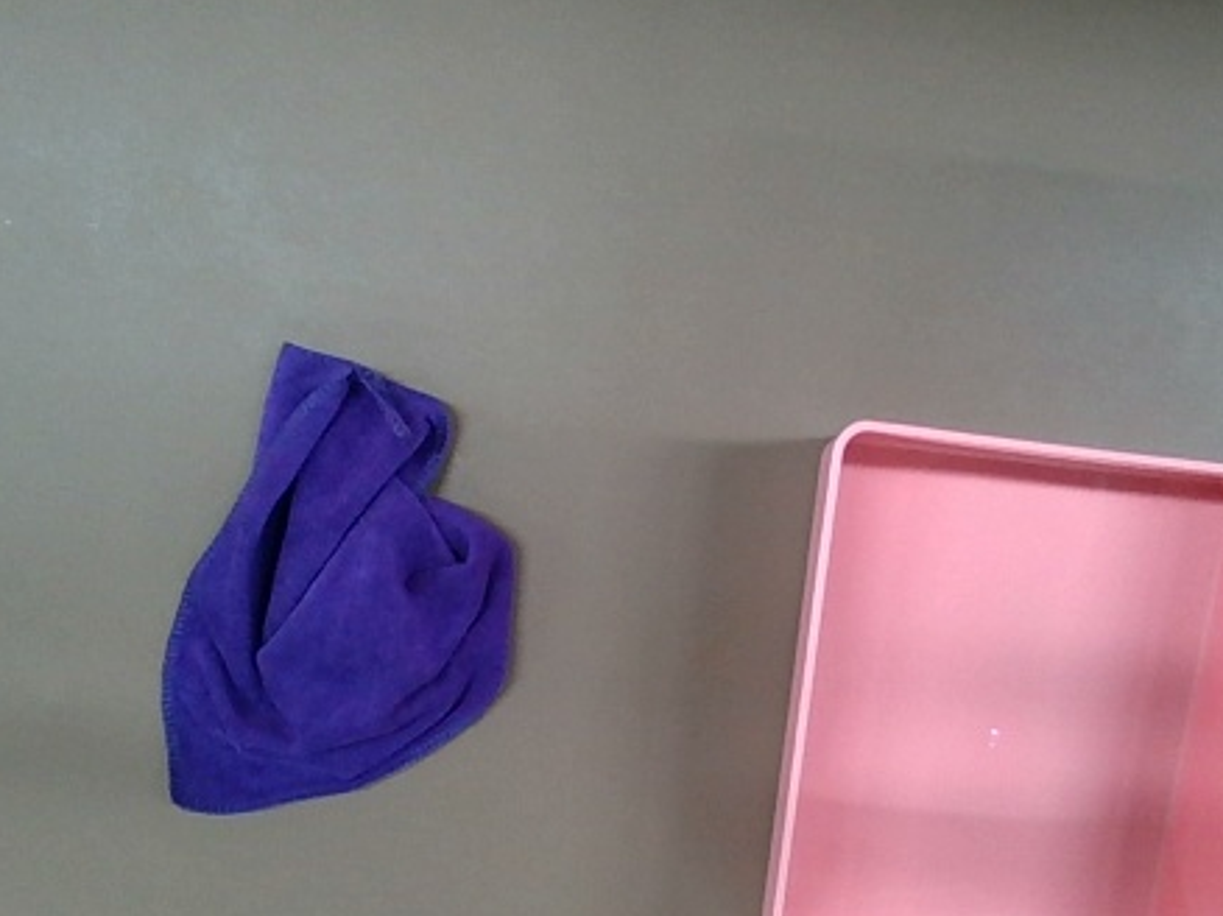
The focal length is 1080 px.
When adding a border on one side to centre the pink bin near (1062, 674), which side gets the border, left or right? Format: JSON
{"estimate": "right"}
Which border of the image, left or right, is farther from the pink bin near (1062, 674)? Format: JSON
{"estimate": "left"}
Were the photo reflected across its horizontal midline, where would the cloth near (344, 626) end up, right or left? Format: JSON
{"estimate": "left"}
